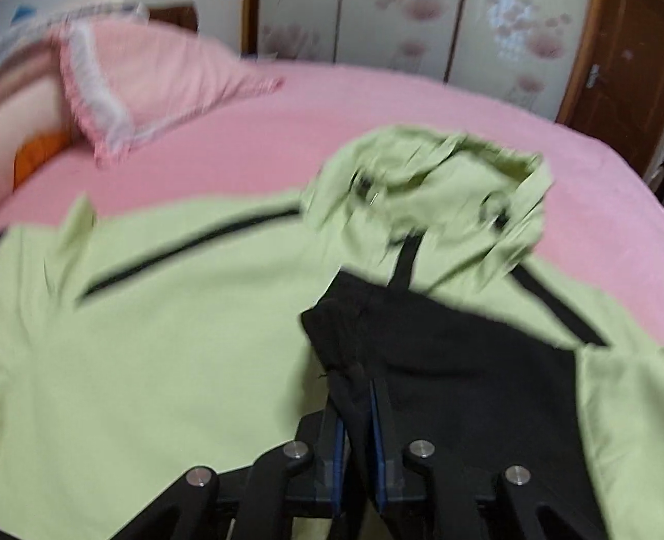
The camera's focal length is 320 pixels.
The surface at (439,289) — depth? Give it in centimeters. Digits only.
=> 21.0
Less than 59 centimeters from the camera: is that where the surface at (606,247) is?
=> yes
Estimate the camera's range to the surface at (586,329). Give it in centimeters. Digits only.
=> 17.8
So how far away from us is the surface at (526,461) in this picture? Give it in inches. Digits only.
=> 4.6
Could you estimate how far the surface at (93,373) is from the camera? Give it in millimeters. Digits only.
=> 149
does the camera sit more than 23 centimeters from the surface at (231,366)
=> no
